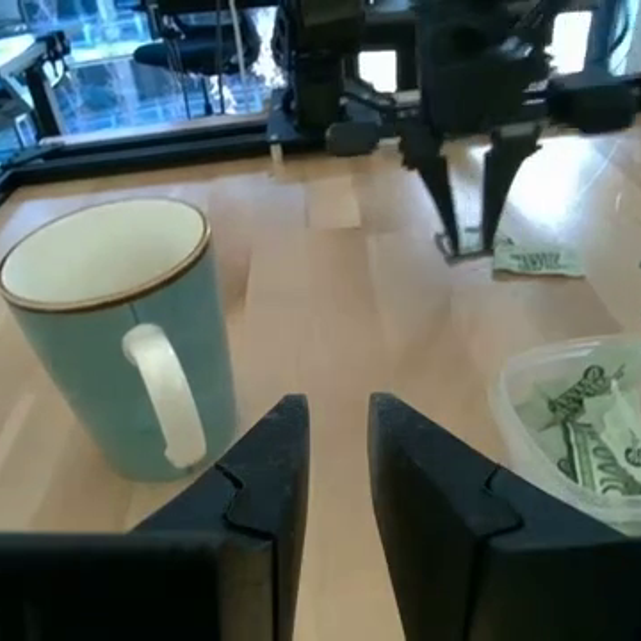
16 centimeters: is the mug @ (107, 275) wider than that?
nope
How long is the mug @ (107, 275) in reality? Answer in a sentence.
A ruler laid along the mug @ (107, 275) would read about 13.9 centimeters.
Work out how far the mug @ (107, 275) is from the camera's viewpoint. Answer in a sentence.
In this image, the depth of the mug @ (107, 275) is roughly 26.6 centimeters.
